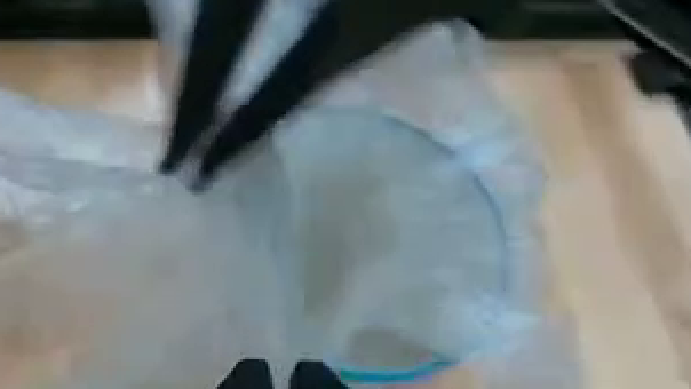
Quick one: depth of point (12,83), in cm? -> About 33.2 cm from the camera.
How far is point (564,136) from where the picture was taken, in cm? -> 40.5 cm or so.
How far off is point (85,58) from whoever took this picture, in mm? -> Depth: 350 mm.
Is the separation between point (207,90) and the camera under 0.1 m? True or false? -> false
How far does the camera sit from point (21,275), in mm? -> Roughly 267 mm.
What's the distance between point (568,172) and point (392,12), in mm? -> Roughly 248 mm in a straight line.
